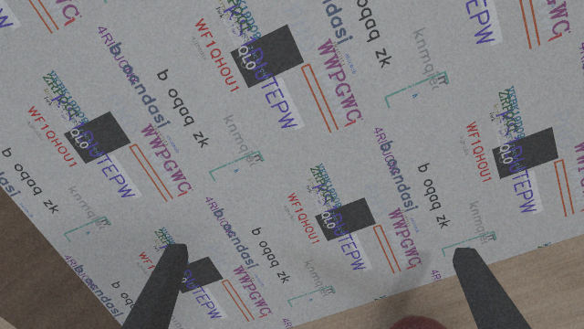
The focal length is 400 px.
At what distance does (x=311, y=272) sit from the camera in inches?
6.48

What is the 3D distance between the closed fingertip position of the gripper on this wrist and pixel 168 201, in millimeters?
61

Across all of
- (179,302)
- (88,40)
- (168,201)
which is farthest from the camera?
(179,302)

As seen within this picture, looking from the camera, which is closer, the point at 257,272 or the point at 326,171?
the point at 326,171

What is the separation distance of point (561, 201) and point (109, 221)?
171 millimetres

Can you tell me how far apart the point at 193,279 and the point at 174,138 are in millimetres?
63

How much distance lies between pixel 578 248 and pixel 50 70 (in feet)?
0.667

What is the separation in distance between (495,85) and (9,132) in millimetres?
167

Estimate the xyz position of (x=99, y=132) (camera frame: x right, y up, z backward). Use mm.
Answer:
(-68, 11, -141)

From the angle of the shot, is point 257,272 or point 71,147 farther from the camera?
point 257,272

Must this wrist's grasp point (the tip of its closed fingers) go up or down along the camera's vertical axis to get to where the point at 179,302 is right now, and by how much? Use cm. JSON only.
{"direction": "down", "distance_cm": 3.0}

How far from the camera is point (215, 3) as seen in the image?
121mm

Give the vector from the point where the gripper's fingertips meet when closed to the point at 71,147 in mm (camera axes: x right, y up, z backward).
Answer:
(-89, 36, -7)

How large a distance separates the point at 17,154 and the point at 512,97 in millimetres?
174

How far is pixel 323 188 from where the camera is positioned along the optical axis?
0.485ft

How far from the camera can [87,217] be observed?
156 millimetres

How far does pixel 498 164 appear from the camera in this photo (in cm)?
14.2

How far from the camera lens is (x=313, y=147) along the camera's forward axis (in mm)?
141

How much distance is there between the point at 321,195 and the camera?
0.149 m

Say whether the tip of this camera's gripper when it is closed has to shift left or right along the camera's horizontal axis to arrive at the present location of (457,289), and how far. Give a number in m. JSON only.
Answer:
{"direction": "right", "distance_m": 0.060}

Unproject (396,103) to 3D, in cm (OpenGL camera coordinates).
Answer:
(3.5, 2.0, -13.3)

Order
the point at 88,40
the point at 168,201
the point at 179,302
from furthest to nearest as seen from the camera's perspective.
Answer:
the point at 179,302 → the point at 168,201 → the point at 88,40

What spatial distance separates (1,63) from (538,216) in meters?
0.196

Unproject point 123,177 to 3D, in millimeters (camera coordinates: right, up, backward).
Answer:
(-62, -5, -148)

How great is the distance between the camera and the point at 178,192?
150 millimetres

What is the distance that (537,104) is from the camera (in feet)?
0.433
